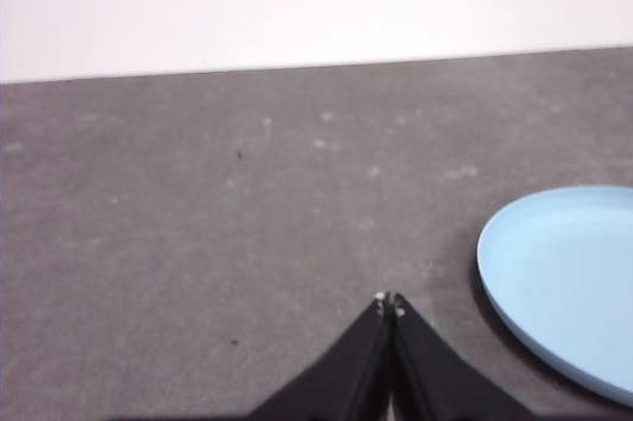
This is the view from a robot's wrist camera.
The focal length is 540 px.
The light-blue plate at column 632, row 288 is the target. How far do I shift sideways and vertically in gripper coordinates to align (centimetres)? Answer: Move the gripper 14.7 centimeters to the right and 9.3 centimeters down.
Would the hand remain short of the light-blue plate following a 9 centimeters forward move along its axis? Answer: yes
